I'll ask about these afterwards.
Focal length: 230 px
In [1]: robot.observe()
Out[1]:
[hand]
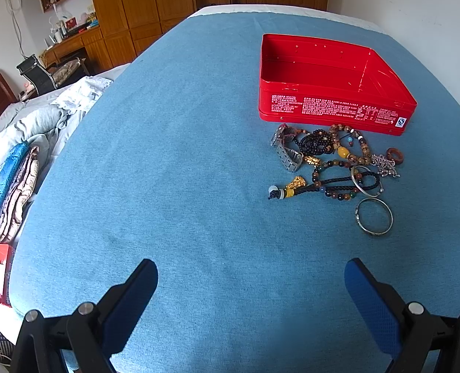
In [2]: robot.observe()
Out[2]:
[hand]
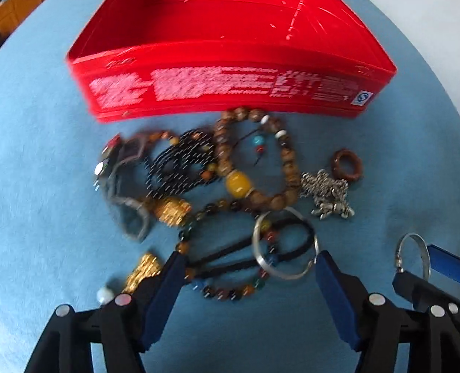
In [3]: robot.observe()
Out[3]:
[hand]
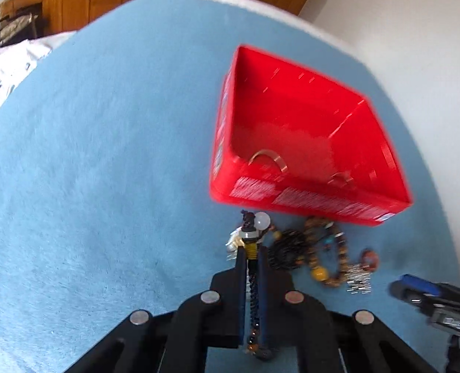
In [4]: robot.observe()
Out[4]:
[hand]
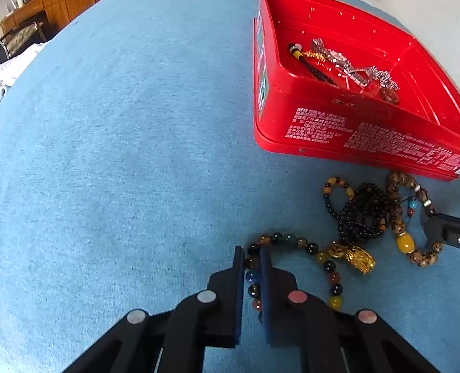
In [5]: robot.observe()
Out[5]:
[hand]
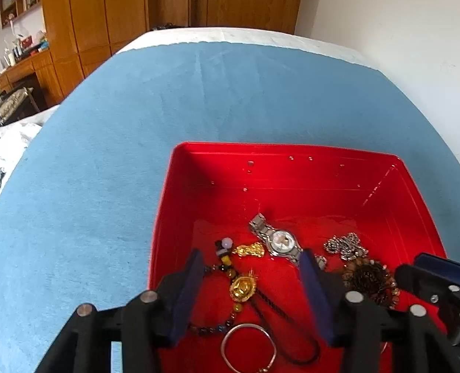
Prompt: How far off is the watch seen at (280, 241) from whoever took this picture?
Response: 212mm.

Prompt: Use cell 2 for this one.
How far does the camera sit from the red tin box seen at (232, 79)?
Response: 142mm.

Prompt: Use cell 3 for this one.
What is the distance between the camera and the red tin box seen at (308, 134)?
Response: 322mm.

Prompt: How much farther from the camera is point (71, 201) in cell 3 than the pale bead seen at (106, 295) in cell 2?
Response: 62mm.

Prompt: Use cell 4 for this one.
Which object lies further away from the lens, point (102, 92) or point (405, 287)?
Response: Point (102, 92).

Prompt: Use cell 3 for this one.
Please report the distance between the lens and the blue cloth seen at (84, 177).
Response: 190mm.

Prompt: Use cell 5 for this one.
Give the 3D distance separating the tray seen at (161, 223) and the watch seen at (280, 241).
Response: 115mm.

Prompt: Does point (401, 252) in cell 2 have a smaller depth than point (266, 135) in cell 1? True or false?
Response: True.

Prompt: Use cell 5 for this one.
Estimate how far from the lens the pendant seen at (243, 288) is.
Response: 184mm.

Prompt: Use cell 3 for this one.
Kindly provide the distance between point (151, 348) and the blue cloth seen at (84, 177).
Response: 187mm.

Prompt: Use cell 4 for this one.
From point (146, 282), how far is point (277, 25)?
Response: 332mm.

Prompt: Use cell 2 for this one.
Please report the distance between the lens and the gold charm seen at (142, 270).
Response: 123mm.

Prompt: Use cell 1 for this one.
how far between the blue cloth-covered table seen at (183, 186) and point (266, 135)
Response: 131mm.

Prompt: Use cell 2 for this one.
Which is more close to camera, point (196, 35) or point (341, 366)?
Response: Point (341, 366).

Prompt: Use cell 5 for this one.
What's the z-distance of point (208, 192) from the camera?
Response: 255mm.

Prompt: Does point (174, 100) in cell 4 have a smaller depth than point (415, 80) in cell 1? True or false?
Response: True.

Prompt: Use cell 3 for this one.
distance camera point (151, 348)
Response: 57mm.

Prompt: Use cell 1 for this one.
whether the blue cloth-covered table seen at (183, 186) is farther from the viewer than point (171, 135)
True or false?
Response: False.

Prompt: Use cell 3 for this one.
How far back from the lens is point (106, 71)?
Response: 280mm.

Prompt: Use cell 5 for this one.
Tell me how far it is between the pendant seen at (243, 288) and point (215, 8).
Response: 2634mm.

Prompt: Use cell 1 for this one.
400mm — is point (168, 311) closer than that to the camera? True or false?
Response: True.

